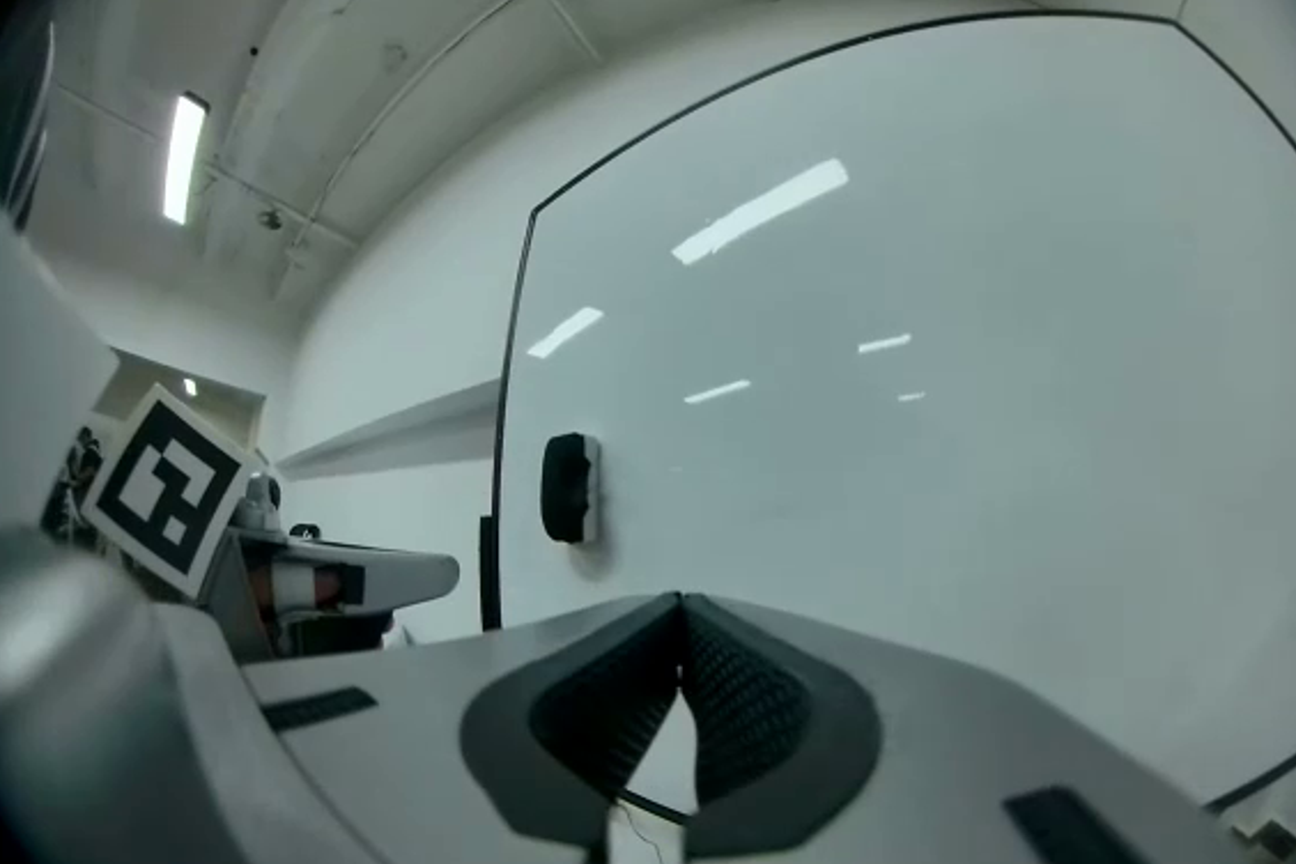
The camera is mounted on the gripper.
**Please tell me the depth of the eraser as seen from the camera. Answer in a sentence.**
From the viewpoint of this photo, the eraser is 33.1 centimeters away.

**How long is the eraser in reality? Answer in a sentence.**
The length of the eraser is about 11.1 centimeters.

